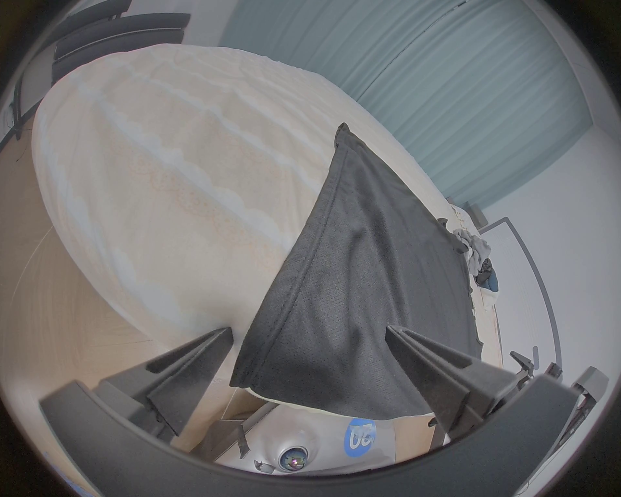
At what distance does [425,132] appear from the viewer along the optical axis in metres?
1.104

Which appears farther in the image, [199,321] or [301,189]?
[301,189]

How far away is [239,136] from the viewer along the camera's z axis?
137mm

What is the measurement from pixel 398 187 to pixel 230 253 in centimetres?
34.4

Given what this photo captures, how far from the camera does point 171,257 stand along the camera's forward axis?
0.245 feet

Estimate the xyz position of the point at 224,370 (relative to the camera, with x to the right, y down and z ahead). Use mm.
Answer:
(-49, 69, 77)

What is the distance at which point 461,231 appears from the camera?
0.592m

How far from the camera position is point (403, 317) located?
0.164 metres

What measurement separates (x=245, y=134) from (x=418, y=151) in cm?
171.4

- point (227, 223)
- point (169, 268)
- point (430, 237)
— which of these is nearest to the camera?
point (169, 268)

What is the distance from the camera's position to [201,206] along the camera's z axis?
3.67 inches

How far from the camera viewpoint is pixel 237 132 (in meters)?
0.138

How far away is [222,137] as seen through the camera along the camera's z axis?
0.409ft

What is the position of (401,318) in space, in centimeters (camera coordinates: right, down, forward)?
(9.9, 7.6, 16.2)

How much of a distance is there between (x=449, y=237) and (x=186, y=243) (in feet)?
1.961

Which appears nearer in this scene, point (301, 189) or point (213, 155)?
point (213, 155)

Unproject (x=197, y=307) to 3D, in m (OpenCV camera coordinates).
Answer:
(-0.059, 0.031, 0.076)

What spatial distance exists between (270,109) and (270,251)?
21.6cm

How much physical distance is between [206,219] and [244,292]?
0.164ft

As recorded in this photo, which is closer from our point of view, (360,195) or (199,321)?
(199,321)

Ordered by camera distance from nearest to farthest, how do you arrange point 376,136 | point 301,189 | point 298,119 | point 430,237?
point 301,189
point 298,119
point 430,237
point 376,136

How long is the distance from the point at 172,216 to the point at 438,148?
1.859 m

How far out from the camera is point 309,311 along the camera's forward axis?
0.109 meters
